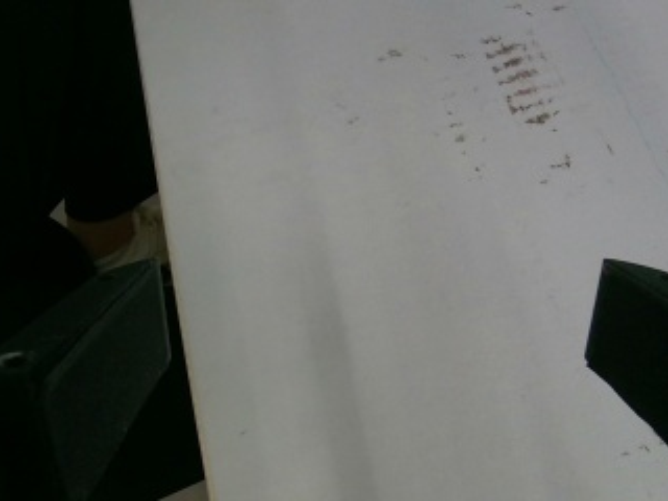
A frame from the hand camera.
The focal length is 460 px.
Input: i need the depth for the spot at [253, 111]
Output: about 286 mm
Input: i need the depth for the spot at [416, 245]
Output: about 262 mm
Input: i need the depth for the spot at [539, 193]
Output: about 273 mm
Input: i need the depth for the spot at [230, 90]
Output: about 290 mm
Input: i need the depth for the spot at [78, 368]
Output: about 63 mm
Input: i need the depth for the spot at [153, 435]
Output: about 366 mm
Input: Looking at this photo, what's the depth of the spot at [151, 460]?
Output: about 362 mm
Input: If you stretched a string from the spot at [78, 368] straight to the spot at [539, 193], how long would it be?
Output: about 269 mm
